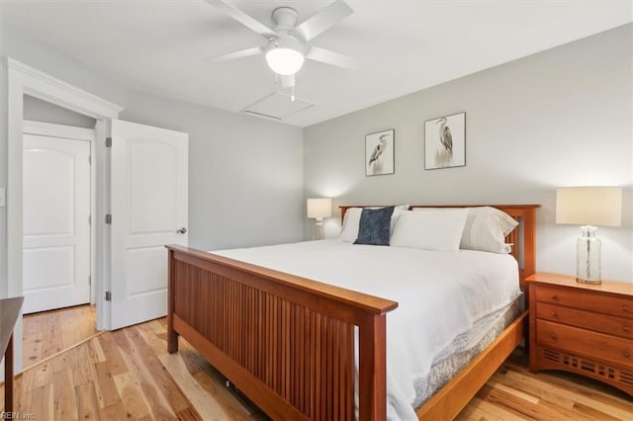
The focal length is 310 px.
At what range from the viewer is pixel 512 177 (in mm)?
2650

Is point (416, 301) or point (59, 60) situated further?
point (59, 60)

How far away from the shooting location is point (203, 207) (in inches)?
147

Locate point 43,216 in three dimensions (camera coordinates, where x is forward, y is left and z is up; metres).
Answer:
(3.33, 2.97, -0.07)

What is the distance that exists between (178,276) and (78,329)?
141 centimetres

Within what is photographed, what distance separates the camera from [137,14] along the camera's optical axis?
1.97 metres

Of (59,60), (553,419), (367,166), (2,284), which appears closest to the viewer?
(553,419)

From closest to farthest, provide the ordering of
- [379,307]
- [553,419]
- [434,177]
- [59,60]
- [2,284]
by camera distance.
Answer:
[379,307], [553,419], [2,284], [59,60], [434,177]

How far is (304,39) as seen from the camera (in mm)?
1869

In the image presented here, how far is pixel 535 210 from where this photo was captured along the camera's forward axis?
248 cm

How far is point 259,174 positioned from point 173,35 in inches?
87.6

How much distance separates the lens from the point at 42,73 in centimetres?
223

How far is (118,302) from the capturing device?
2902 millimetres

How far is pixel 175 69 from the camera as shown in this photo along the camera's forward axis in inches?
108

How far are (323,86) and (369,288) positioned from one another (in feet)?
7.84

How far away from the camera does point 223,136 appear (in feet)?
12.8

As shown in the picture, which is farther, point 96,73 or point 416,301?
point 96,73

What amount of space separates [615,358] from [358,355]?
1.87 m

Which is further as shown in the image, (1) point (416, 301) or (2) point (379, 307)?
(1) point (416, 301)

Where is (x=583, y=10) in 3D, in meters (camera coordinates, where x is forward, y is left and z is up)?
(1.94, -1.69, 1.27)

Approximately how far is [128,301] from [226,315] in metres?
1.75

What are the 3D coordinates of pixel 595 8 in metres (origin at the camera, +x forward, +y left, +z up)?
(1.92, -1.76, 1.27)

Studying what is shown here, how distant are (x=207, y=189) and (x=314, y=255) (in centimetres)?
207
